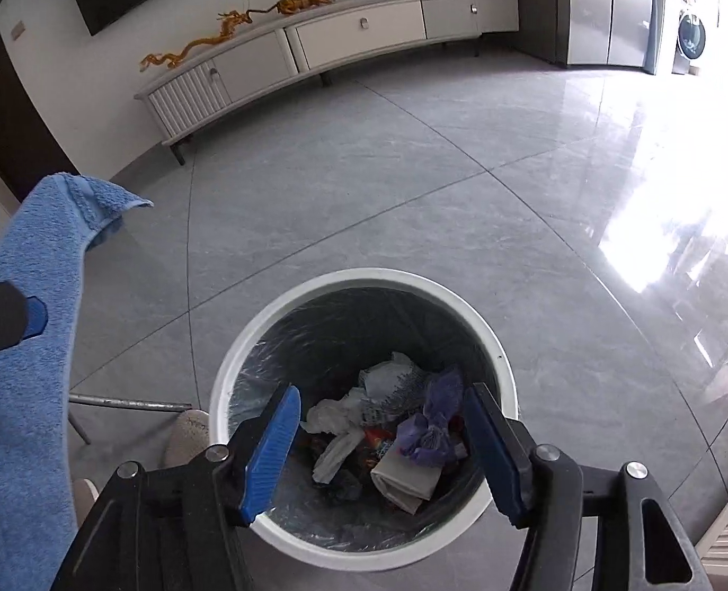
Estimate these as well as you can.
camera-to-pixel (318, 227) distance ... 74.0 cm
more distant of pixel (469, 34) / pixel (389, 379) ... pixel (469, 34)
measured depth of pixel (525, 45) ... 120.8 cm
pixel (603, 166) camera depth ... 68.5 cm
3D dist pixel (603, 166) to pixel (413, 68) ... 101.0 cm
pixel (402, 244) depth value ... 65.7 cm
